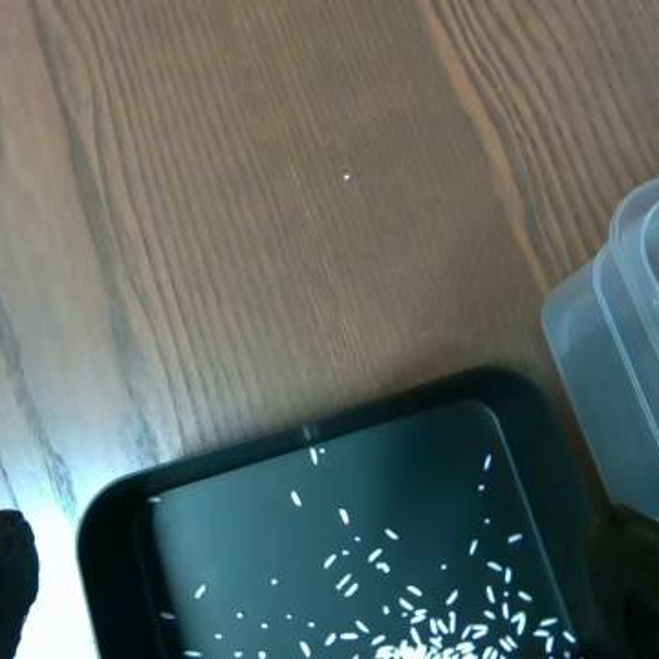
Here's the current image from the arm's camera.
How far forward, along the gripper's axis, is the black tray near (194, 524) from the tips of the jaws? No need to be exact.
12 cm.
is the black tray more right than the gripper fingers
No.
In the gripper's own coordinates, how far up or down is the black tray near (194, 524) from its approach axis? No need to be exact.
12 cm down.
